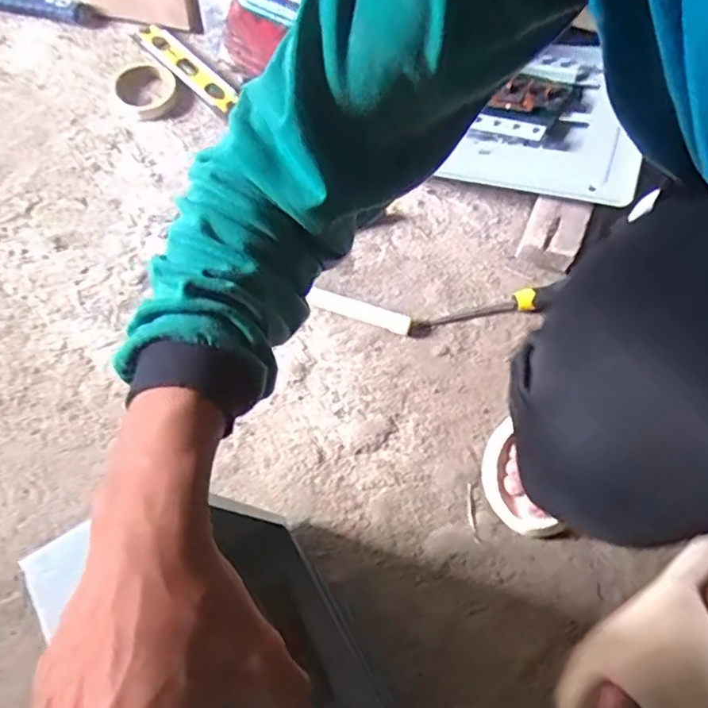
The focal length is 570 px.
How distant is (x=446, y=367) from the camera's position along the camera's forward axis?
0.653 meters

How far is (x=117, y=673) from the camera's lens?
215 mm

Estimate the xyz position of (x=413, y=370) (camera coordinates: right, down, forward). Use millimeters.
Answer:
(68, 19, 649)

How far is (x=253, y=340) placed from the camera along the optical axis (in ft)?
0.958

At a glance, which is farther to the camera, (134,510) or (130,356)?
(130,356)

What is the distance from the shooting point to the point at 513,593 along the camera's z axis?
0.560 metres

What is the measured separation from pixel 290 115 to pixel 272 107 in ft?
0.064

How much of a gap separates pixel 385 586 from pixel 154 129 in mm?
642

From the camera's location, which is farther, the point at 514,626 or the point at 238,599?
the point at 514,626

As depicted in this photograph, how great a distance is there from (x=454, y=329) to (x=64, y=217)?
0.512 m

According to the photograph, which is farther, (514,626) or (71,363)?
(71,363)

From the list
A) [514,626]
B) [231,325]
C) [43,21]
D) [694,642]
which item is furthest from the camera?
[43,21]

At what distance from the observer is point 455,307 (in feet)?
2.224

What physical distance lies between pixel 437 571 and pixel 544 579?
0.106m

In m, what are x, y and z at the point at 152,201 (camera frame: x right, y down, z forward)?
(-0.258, -0.196, 0.728)

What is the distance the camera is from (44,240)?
0.702m

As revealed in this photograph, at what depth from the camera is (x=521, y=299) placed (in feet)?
2.178

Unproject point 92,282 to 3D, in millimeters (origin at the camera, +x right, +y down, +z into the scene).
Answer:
(-315, -86, 684)

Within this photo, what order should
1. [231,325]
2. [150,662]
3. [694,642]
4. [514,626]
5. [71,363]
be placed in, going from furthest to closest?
1. [71,363]
2. [514,626]
3. [694,642]
4. [231,325]
5. [150,662]

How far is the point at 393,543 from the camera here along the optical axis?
0.575 metres

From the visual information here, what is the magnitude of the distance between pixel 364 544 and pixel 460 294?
31.2 centimetres

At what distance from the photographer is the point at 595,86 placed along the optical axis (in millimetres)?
734

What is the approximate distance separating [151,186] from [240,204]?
503mm
